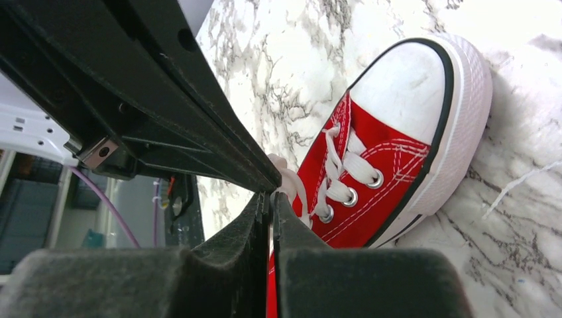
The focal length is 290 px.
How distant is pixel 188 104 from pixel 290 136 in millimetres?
163

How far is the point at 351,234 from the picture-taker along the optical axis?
0.497 ft

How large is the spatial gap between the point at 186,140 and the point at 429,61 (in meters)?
0.119

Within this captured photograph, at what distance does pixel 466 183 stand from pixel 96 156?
193mm

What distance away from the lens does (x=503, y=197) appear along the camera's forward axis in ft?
0.449

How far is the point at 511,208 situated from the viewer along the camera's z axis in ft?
0.439

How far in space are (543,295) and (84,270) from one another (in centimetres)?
16.5

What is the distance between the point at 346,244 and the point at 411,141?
0.063 metres

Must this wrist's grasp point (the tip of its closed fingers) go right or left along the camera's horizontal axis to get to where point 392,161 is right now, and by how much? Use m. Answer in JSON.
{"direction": "right", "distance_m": 0.057}

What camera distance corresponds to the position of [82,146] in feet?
0.467

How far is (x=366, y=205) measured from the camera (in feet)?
0.471

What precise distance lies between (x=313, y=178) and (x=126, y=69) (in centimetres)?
13.3

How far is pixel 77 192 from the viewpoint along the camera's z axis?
2317mm

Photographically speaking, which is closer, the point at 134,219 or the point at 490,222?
the point at 490,222

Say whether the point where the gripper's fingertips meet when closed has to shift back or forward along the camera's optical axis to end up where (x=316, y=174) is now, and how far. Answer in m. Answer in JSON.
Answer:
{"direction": "forward", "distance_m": 0.049}

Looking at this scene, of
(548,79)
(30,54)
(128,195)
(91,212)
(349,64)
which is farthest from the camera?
(91,212)

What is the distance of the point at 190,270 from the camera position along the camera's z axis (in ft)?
0.116

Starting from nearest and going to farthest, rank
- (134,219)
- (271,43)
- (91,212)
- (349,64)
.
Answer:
(349,64) → (271,43) → (134,219) → (91,212)

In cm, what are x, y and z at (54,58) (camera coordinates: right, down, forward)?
(-7.9, -3.5, 9.8)

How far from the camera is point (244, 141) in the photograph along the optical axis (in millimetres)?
134

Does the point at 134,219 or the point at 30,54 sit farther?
the point at 134,219

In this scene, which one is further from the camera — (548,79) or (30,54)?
(548,79)

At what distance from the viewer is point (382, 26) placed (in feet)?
0.698

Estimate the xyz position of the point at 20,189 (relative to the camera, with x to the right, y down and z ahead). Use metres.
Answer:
(-1.968, 0.213, 2.137)

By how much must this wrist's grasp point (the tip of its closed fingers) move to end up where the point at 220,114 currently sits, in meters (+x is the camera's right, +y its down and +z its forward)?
(-0.022, -0.039, -0.023)

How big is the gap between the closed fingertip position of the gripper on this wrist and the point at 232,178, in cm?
2.3

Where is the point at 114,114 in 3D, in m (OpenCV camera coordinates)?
(-0.076, -0.021, 0.129)
